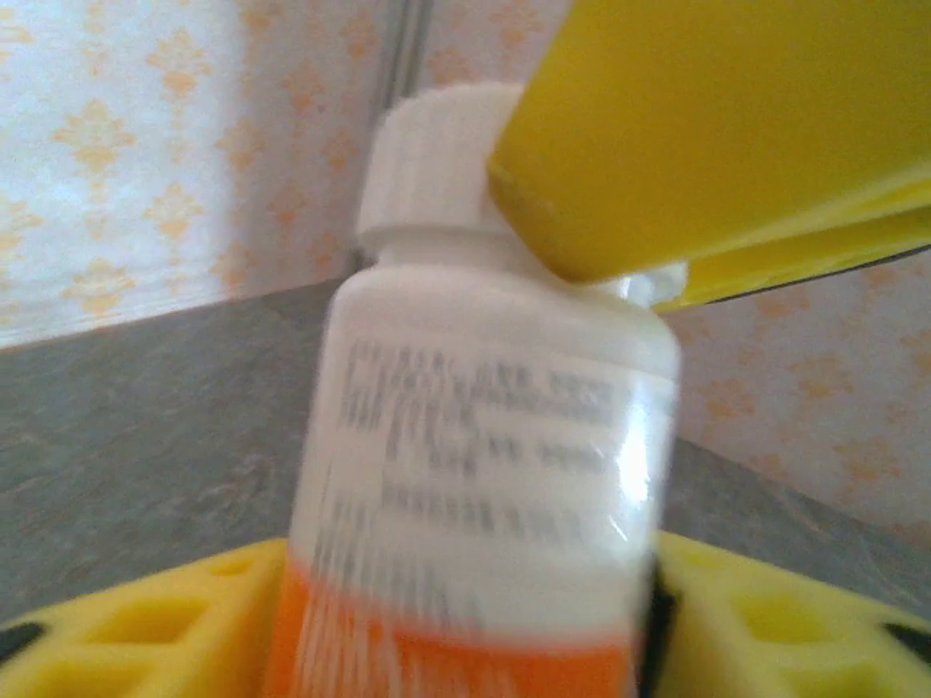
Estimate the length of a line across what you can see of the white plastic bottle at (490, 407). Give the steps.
Real size: about 4.2 cm
Edges: (318, 378), (670, 439)
Size in the image = sqrt((670 - 318)^2 + (439 - 378)^2) = 357 px
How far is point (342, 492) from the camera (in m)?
0.06
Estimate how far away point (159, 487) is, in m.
0.35
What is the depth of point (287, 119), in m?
0.59
